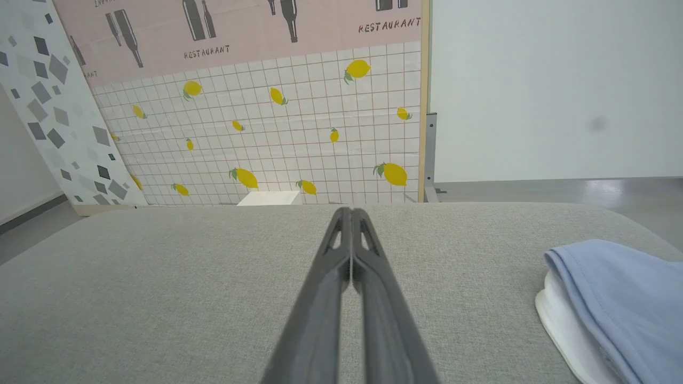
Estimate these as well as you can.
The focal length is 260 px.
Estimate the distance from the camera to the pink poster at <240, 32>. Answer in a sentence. The camera is 32.2 inches from the pink poster at <240, 32>.
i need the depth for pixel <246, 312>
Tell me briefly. Roughly 10.8 inches.
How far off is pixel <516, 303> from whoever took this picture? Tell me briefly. 9.9 inches from the camera.
